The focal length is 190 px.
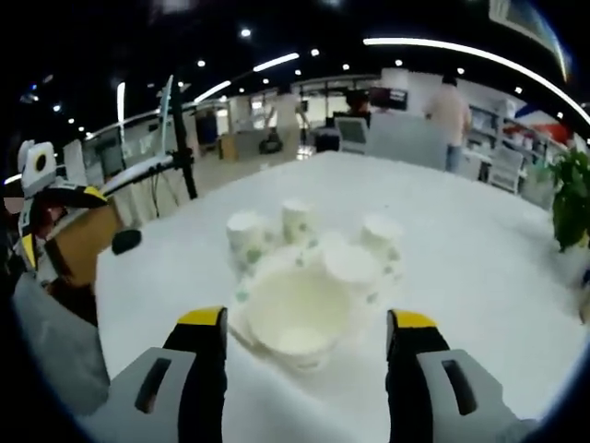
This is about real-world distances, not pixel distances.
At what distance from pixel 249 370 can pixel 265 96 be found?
6.176 m

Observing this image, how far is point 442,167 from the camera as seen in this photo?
759 mm

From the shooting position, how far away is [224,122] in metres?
4.888

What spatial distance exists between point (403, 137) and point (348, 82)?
460.3 cm

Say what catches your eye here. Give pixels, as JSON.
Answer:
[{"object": "paper cups", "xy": [309, 277]}]

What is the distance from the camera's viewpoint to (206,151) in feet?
16.239

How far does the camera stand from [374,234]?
0.197 meters

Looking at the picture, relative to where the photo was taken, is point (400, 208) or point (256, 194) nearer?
point (400, 208)

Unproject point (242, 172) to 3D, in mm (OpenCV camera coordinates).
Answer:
(-1261, -1060, 3730)

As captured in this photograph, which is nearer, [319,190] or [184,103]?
[319,190]

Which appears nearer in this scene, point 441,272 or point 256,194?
point 441,272

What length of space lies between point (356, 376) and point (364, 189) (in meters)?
0.475

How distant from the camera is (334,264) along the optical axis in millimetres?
155

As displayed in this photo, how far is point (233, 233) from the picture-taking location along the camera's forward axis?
0.702ft

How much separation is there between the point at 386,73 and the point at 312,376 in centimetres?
540.5

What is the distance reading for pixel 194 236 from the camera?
355mm

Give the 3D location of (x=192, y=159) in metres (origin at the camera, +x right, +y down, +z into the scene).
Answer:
(-0.413, -0.238, 0.601)

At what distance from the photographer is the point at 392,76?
3355 mm
